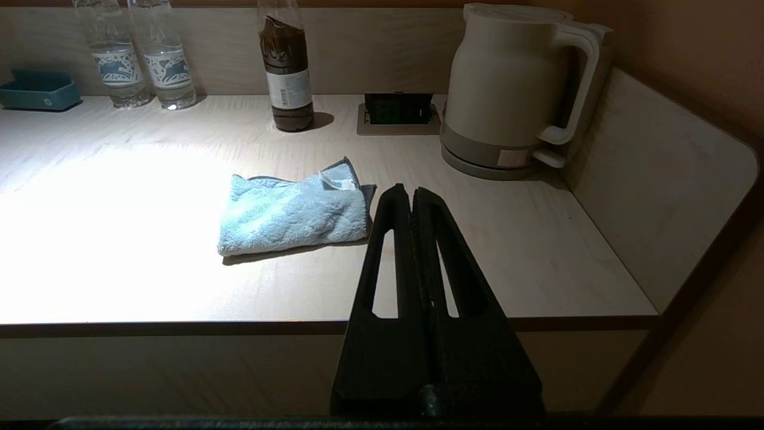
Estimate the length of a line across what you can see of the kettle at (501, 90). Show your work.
Actual span ~ 16.8 cm
Edges: (450, 80), (593, 108)
Span in the image = sqrt((593 - 450)**2 + (108 - 80)**2) = 146 px
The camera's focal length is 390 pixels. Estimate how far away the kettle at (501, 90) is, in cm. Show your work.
Depth = focal length * actual span / span in the image = 390 * 16.8 / 146 = 44.9 cm
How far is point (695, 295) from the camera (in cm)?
31.5
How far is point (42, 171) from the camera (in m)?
0.514
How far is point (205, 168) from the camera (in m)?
0.521
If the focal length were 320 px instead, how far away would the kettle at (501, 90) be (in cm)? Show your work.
Depth = focal length * actual span / span in the image = 320 * 16.8 / 146 = 36.8 cm
